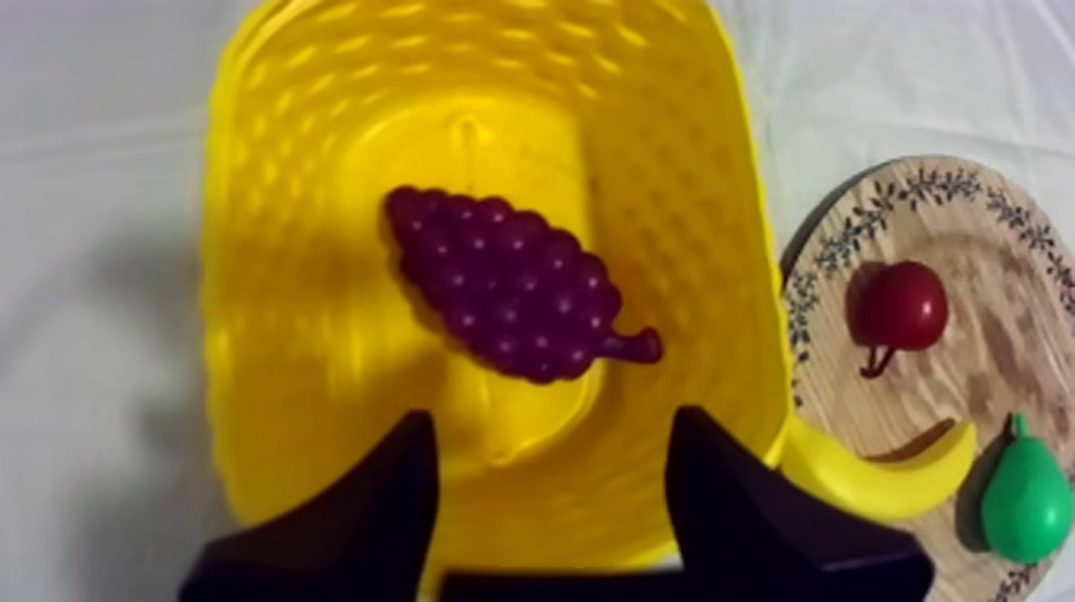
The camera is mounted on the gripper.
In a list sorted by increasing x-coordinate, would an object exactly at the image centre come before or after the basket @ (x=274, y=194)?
after
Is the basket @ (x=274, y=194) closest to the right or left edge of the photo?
left
